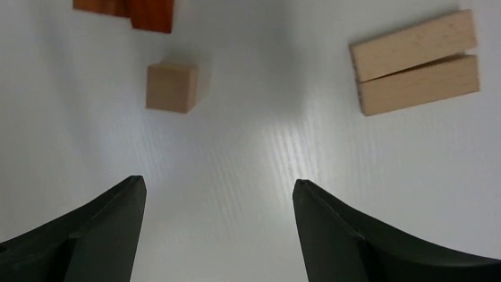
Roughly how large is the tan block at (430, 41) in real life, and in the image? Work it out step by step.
Real size ≈ 7.6 cm
Endpoints: (355, 66), (474, 27)
Size in the image = √((474 - 355)² + (66 - 27)²) = 125 px
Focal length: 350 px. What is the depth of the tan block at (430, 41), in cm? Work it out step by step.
Depth = focal length · real size / size in the image = 350 · 7.6 / 125 = 21.3 cm
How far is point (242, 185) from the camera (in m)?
0.28
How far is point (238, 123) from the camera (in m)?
0.27
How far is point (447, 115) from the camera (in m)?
0.25
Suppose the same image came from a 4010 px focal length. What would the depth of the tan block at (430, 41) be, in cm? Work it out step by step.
Depth = focal length · real size / size in the image = 4010 · 7.6 / 125 = 243.8 cm
